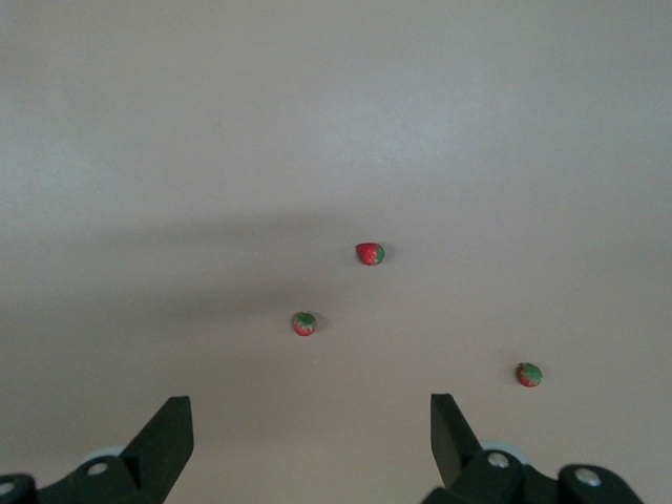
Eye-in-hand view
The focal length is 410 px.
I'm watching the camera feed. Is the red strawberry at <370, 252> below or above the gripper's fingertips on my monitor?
The red strawberry at <370, 252> appears above the gripper's fingertips in the photo.

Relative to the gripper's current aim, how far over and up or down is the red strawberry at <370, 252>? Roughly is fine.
Go 0.06 m right and 0.02 m up.

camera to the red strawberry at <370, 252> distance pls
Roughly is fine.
Estimated at 0.56 m.

